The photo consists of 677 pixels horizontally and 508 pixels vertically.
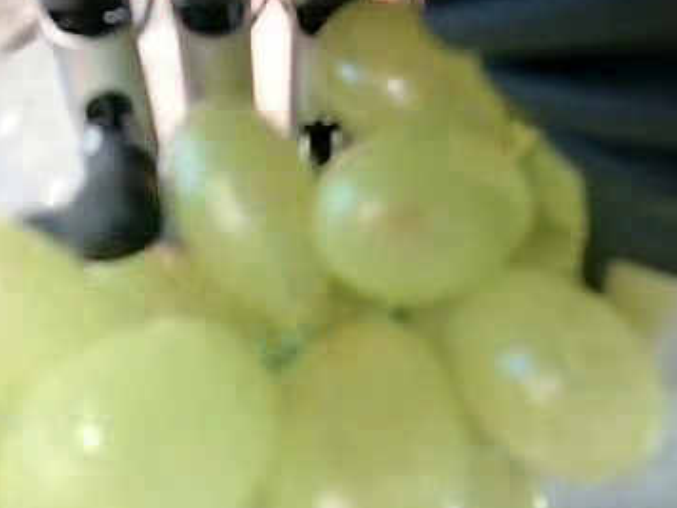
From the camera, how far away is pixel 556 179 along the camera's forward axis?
77 millimetres

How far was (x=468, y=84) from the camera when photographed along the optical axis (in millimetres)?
81

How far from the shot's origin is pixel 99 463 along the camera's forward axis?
0.055 metres

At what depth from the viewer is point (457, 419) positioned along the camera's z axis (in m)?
0.070

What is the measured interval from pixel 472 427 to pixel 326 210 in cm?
3.1

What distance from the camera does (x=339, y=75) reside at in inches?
3.45

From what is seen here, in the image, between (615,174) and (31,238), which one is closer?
(615,174)

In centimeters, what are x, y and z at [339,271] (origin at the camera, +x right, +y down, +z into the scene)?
(0.0, 0.2, 7.3)

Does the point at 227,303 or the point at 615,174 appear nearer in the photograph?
the point at 615,174

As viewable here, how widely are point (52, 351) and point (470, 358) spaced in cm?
5.1

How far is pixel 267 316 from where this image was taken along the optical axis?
7.9cm

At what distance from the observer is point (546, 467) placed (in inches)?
2.68

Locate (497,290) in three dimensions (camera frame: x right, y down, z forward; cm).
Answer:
(1.8, 0.4, 7.1)

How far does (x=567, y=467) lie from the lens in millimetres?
67

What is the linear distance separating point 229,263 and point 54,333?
0.95 inches

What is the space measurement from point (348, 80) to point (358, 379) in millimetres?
43

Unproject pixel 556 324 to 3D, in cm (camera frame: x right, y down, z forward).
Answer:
(2.3, 0.8, 6.7)

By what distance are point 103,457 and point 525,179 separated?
0.192ft

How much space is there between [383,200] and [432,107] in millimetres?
22

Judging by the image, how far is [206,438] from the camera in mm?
61
